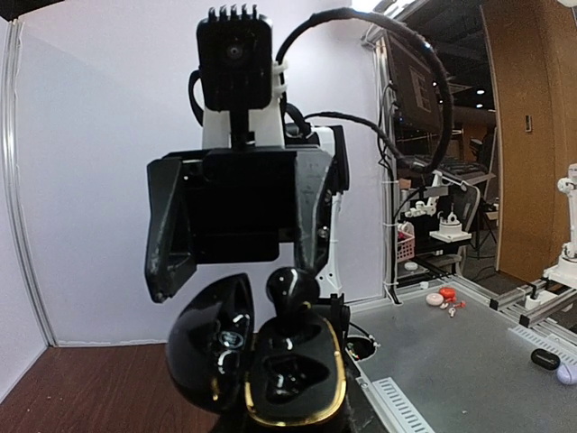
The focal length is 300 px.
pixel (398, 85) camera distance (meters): 0.572
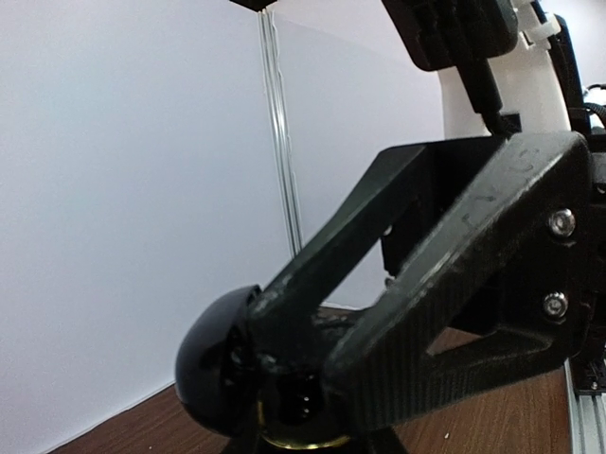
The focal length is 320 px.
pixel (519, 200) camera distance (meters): 0.048
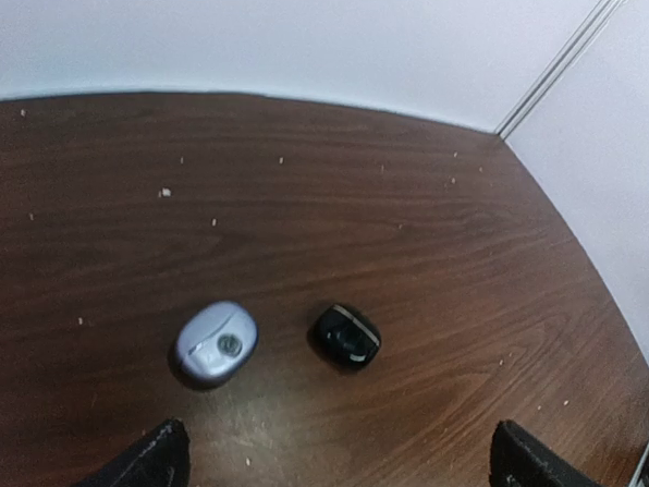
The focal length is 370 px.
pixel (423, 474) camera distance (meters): 0.246
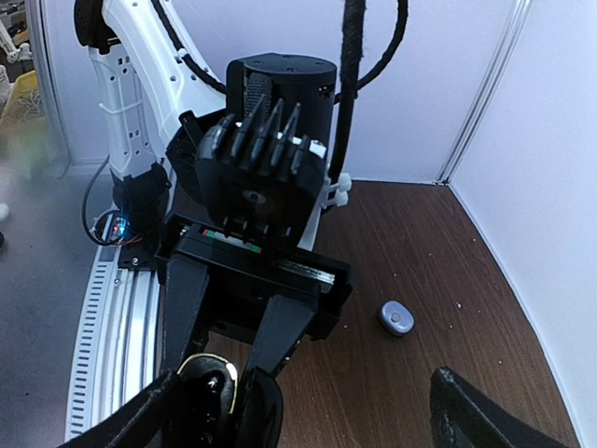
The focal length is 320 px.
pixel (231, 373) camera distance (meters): 0.104
